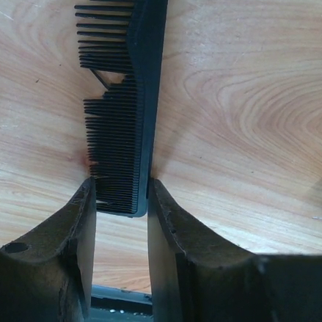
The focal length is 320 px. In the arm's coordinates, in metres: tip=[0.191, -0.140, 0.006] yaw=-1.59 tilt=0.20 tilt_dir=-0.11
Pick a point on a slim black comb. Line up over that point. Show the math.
Slim black comb: pixel (136, 80)
Where the gripper would land: (123, 185)
Offset right in the image ~ 0.004 m
Offset up in the image ~ 0.056 m
Image right, in the arm's axes = (cos(yaw), sin(yaw)) = (cos(-1.59), sin(-1.59)) = (-0.019, -1.000)
Image up, in the arm's axes = (-sin(yaw), cos(yaw)) = (1.000, -0.019)
Move = offset right * image right + offset up * image up = 0.004 * (-0.019, -1.000) + 0.056 * (1.000, -0.019) = (0.056, -0.005) m
Target = tip + move = (0.191, -0.140) + (0.056, -0.005) = (0.247, -0.145) m
Length of the move = sqrt(0.056**2 + (-0.005)**2) = 0.056 m
Lined up already (within 0.02 m)? 0.056 >= 0.02, so no
